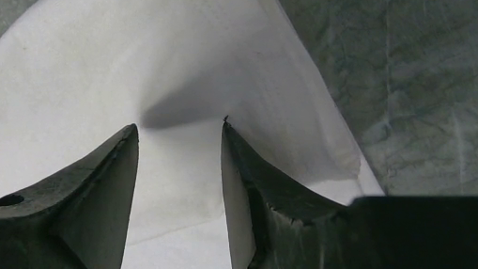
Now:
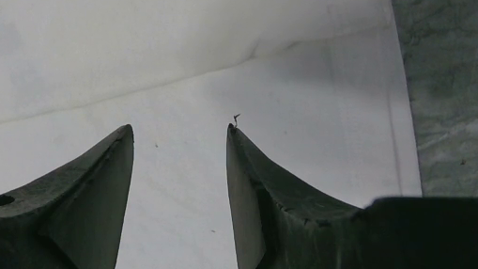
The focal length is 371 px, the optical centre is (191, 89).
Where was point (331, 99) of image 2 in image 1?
hidden
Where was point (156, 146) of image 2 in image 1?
out of view
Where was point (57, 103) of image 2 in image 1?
hidden
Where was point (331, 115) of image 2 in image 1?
hidden
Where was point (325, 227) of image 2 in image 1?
on the gripper
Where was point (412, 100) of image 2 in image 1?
hidden
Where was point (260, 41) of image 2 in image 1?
hidden
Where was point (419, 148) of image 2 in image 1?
hidden
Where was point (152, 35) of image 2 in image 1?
hidden
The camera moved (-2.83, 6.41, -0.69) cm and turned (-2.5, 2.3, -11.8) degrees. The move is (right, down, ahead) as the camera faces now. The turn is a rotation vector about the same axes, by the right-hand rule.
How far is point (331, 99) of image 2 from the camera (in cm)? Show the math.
In image 1: hidden, so can't triangulate
Depth ~ 17.3 cm
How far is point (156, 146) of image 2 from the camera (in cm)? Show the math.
In image 1: out of view, so can't triangulate
Depth ~ 21.7 cm
